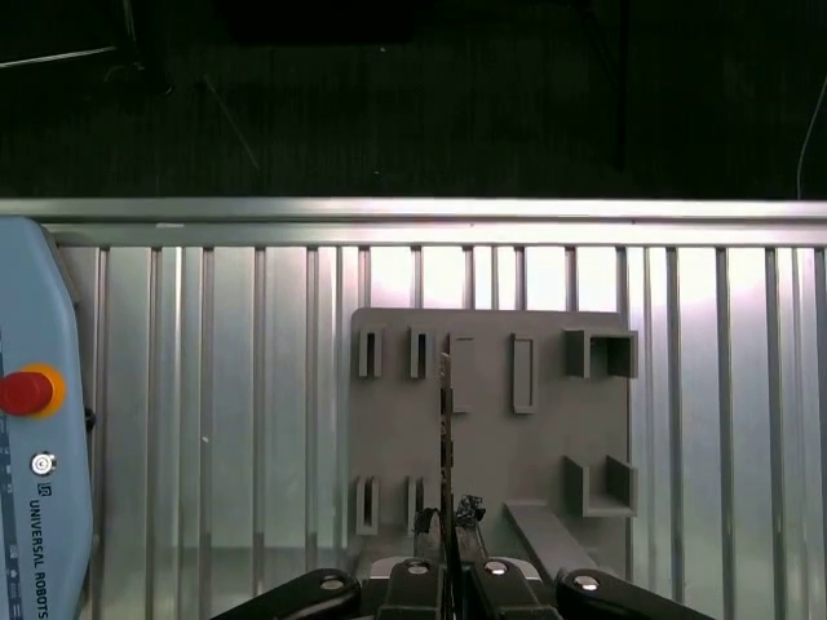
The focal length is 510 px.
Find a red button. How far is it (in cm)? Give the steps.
Pixel: (27, 393)
Endpoints: (27, 372), (27, 415)
Size in pixels = 415 - 372 = 43 px
True size ≈ 2.8 cm
Depth = focal length * true size / size in pixels = 510 * 2.8 / 43 = 33.2 cm
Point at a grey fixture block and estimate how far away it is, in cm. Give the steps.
Pixel: (598, 354)
Endpoints: (565, 353), (636, 353)
Size in pixels = 636 - 565 = 71 px
True size ≈ 4.9 cm
Depth = focal length * true size / size in pixels = 510 * 4.9 / 71 = 35.2 cm
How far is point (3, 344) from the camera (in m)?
0.346
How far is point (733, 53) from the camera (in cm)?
124.8
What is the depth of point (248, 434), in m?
0.383
